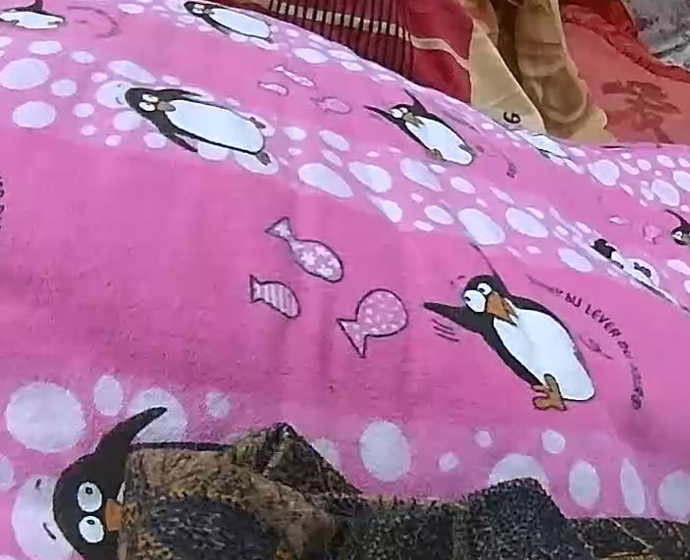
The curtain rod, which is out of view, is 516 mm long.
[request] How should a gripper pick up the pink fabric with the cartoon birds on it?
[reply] Pinch a fold or loose edge of the fabric gently and lift slowly so it doesn't snag or tear.
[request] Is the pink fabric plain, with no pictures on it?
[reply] No, it is printed with pictures such as penguins, fish and white spots.
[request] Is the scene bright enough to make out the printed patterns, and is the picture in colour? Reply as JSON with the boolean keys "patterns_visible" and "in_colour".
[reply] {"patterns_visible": true, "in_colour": true}
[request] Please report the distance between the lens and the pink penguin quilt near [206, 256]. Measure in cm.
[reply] About 14.0 cm.
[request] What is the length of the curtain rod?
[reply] The curtain rod is 516 mm long.
